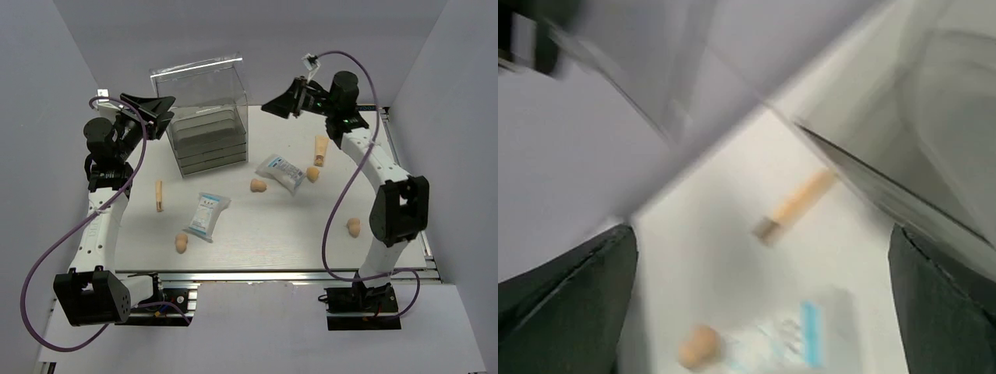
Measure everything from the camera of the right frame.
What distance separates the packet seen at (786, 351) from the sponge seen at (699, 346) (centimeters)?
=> 13.9 cm or so.
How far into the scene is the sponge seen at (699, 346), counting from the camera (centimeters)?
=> Close to 59.2 cm.
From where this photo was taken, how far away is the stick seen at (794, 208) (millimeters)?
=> The depth is 642 mm.
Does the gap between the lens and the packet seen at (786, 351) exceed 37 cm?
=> yep
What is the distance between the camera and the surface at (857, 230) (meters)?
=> Close to 0.570 m.
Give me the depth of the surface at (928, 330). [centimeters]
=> That's 10.8 cm.
